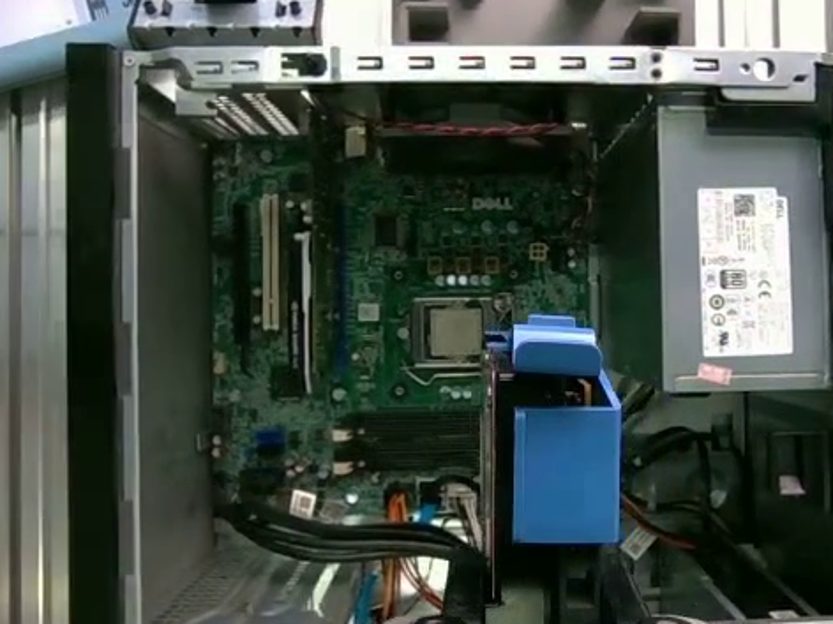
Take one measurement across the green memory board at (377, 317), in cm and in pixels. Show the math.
Real span ≈ 24.0 cm
Endpoints: (214, 317), (588, 317)
Span in the image = 588 - 214 = 374 px
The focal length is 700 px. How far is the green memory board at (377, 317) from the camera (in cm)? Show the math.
Distance = focal length * real span / span in the image = 700 * 24.0 / 374 = 44.9 cm
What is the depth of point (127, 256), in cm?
29.6
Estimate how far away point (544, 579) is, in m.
0.136
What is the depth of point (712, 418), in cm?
47.0
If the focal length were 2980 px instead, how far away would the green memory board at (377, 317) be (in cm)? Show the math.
Distance = focal length * real span / span in the image = 2980 * 24.0 / 374 = 191.2 cm
